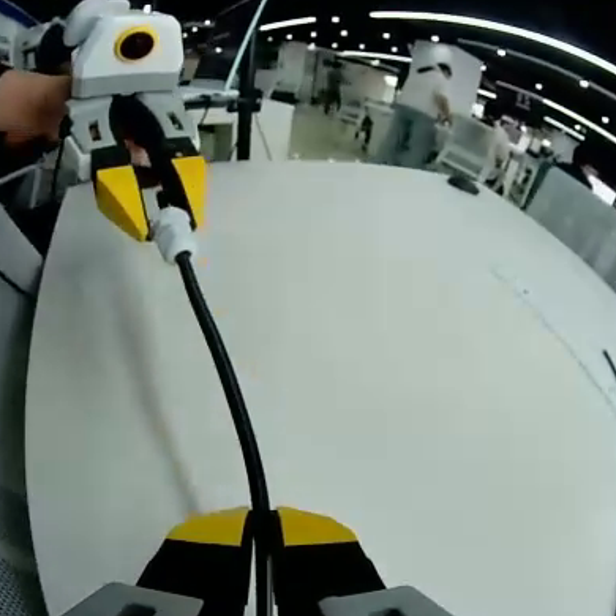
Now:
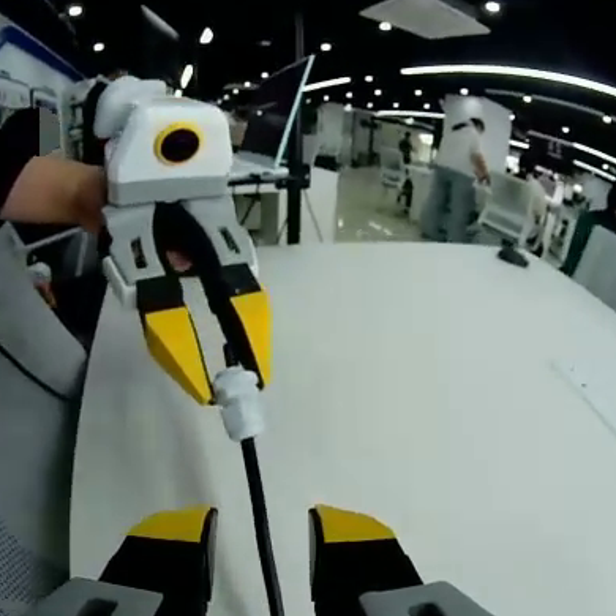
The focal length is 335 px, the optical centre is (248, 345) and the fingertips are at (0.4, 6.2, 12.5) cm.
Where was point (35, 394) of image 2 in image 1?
out of view
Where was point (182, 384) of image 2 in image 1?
[125, 220]
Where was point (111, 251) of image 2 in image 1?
[71, 132]
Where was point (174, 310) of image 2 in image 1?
[122, 167]
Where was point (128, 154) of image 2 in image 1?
[92, 54]
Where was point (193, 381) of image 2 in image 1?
[132, 218]
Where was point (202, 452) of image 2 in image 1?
[147, 320]
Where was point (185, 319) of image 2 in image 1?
[131, 174]
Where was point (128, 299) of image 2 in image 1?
[84, 166]
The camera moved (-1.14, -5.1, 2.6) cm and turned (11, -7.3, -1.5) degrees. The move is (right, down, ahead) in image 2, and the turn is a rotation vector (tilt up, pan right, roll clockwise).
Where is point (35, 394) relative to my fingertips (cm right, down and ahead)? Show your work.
In image 1: out of view, so can't triangulate
Depth by eye ≈ 24.7 cm
Right of the camera ≈ -18.5 cm
Down from the camera ≈ 4.3 cm
From the fingertips = (right, down, depth) − fingertips = (-18.5, 4.3, 24.7) − (0.4, 6.2, 12.5) = (-18.9, -1.9, 12.2) cm
Is that point where the fingertips would close? no
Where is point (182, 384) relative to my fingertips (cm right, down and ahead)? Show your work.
In image 1: (125, 220)
Lens distortion: too large to triangulate
Depth by eye ≈ 15.0 cm
Right of the camera = (x − centre x) × depth ÷ focal length = (182 − 248) × 15.0 ÷ 335 = -3.0 cm
Down from the camera = (y − centre y) × depth ÷ focal length = (384 − 345) × 15.0 ÷ 335 = 1.7 cm
From the fingertips = (right, down, depth) − fingertips = (-3.0, 1.7, 15.0) − (0.4, 6.2, 12.5) = (-3.4, -4.5, 2.5) cm
Is that point where the fingertips would close? no
